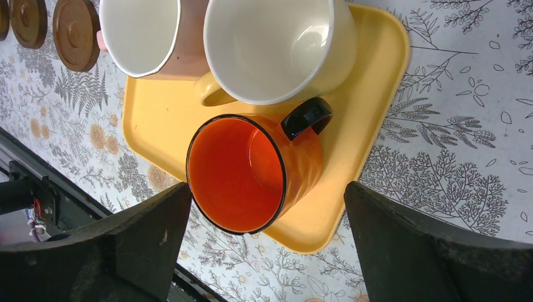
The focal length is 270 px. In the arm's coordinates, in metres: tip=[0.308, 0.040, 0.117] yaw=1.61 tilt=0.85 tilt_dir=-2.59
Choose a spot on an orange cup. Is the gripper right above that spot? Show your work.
Orange cup: at (254, 155)
Where the gripper would land: (293, 175)
Offset right in the image ≈ -0.074 m
Offset up in the image ≈ -0.003 m
Image right, in the arm's axes = (cos(yaw), sin(yaw)) = (cos(1.61), sin(1.61)) = (-0.039, 0.999)
Image up, in the arm's axes = (-sin(yaw), cos(yaw)) = (-0.999, -0.039)
Move = offset right × image right + offset up × image up = -0.074 × (-0.039, 0.999) + (-0.003) × (-0.999, -0.039) = (0.006, -0.074) m
Goal = tip + move = (0.308, 0.040) + (0.006, -0.074) = (0.314, -0.034) m
Distance to move = √(0.006² + (-0.074)²) = 0.074 m
Lined up (within 0.02 m)? 0.074 ≥ 0.02, so no
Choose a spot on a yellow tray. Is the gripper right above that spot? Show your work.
Yellow tray: at (165, 114)
Where the gripper would land: (293, 175)
Offset right in the image ≈ -0.209 m
Offset up in the image ≈ 0.038 m
Image right, in the arm's axes = (cos(yaw), sin(yaw)) = (cos(1.61), sin(1.61)) = (-0.039, 0.999)
Image up, in the arm's axes = (-sin(yaw), cos(yaw)) = (-0.999, -0.039)
Move = offset right × image right + offset up × image up = -0.209 × (-0.039, 0.999) + 0.038 × (-0.999, -0.039) = (-0.030, -0.210) m
Goal = tip + move = (0.308, 0.040) + (-0.030, -0.210) = (0.278, -0.170) m
Distance to move = √((-0.030)² + (-0.210)²) = 0.212 m
Lined up (within 0.02 m)? 0.212 ≥ 0.02, so no
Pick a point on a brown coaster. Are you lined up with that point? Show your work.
Brown coaster: at (76, 22)
Where the gripper would land: (293, 175)
Offset right in the image ≈ -0.377 m
Offset up in the image ≈ 0.173 m
Image right, in the arm's axes = (cos(yaw), sin(yaw)) = (cos(1.61), sin(1.61)) = (-0.039, 0.999)
Image up, in the arm's axes = (-sin(yaw), cos(yaw)) = (-0.999, -0.039)
Move = offset right × image right + offset up × image up = -0.377 × (-0.039, 0.999) + 0.173 × (-0.999, -0.039) = (-0.158, -0.383) m
Goal = tip + move = (0.308, 0.040) + (-0.158, -0.383) = (0.150, -0.343) m
Distance to move = √((-0.158)² + (-0.383)²) = 0.414 m
Lined up (within 0.02 m)? 0.414 ≥ 0.02, so no
